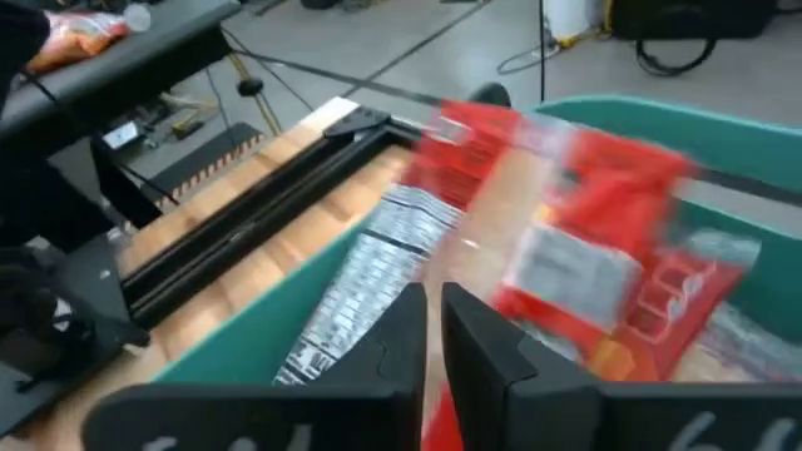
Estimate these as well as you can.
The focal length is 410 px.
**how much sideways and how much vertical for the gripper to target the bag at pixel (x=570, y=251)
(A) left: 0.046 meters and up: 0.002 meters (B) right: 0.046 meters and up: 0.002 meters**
B

